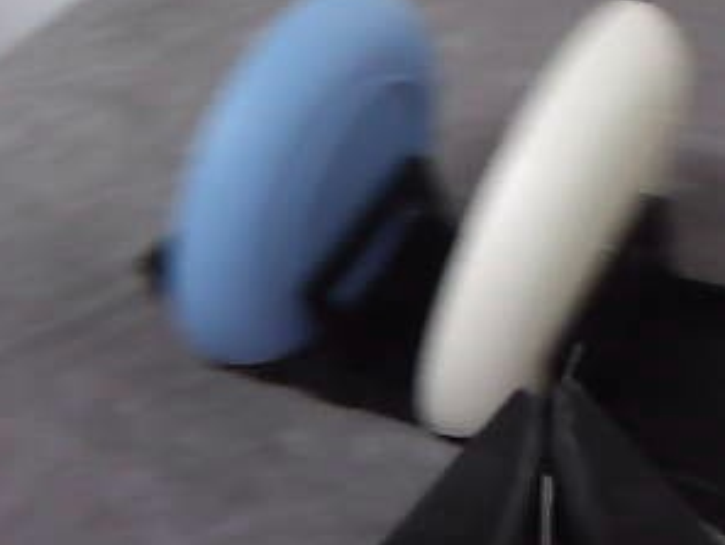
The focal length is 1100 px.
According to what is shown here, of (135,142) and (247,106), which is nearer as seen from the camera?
(247,106)

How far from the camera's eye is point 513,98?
2.331 ft

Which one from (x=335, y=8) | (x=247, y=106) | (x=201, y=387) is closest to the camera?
(x=247, y=106)

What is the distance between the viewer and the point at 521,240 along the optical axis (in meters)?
0.372

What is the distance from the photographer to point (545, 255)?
377 millimetres

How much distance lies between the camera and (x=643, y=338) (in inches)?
20.65

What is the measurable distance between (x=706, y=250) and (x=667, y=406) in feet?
0.344

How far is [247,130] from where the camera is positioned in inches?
17.89

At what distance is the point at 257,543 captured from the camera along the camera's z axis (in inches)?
20.72

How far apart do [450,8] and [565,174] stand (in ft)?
1.582

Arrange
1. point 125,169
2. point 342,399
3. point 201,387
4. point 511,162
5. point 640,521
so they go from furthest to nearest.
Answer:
point 125,169 → point 201,387 → point 342,399 → point 511,162 → point 640,521

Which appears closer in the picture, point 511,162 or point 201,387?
point 511,162

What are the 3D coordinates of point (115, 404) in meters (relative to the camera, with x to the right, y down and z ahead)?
(-0.129, 0.069, 0.631)

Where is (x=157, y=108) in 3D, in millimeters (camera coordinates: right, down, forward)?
(-152, -124, 857)

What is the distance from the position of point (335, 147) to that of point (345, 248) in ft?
0.201

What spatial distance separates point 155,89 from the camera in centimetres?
87.7

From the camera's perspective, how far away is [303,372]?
22.60 inches

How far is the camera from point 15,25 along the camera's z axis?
1.652 m

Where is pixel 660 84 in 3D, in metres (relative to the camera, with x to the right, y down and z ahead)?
(0.110, -0.070, 0.398)

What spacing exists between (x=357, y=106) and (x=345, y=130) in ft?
0.041

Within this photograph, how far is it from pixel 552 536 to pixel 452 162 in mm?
587

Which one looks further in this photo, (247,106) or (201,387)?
(201,387)

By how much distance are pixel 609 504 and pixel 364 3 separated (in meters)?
0.429
